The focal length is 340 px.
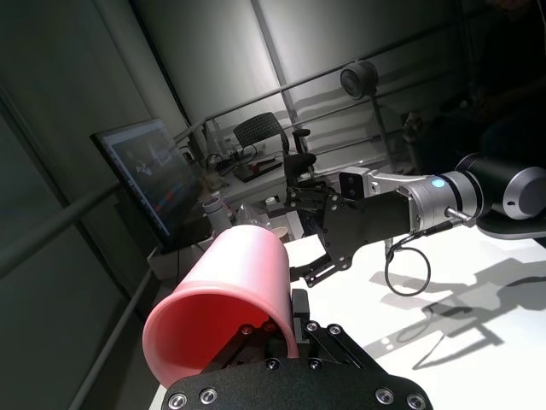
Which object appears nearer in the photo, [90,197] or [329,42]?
[90,197]

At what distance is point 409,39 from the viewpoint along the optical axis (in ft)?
9.122

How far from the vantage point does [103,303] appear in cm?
122.4

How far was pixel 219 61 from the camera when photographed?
10.194ft

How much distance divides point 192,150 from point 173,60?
1.043m

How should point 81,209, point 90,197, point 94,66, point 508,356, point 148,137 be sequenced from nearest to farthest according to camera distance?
point 508,356, point 81,209, point 90,197, point 148,137, point 94,66

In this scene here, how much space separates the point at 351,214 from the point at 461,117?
182.1 centimetres

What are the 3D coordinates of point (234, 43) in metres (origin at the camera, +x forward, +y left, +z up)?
(3.011, 0.327, 1.459)

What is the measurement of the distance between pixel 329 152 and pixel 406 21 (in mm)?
1271

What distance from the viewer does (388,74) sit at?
292.6 cm

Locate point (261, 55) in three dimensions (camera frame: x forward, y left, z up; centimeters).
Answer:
(302.5, 8.0, 135.5)

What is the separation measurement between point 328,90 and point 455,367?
9.843ft

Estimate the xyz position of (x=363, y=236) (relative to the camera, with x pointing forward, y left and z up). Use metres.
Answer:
(0.357, -0.100, -0.034)

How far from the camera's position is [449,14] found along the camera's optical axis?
8.656 ft

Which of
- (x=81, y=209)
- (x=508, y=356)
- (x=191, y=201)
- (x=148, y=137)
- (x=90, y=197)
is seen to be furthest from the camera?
(x=191, y=201)

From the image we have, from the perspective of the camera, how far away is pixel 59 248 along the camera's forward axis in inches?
43.67

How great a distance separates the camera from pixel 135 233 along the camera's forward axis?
1.292m

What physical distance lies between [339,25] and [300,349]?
3.178 metres

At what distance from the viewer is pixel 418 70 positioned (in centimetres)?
286.0

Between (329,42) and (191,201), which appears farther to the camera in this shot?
(329,42)

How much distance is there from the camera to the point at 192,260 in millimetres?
1179

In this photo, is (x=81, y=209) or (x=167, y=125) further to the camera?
(x=167, y=125)

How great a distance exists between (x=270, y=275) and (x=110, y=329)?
1.279m
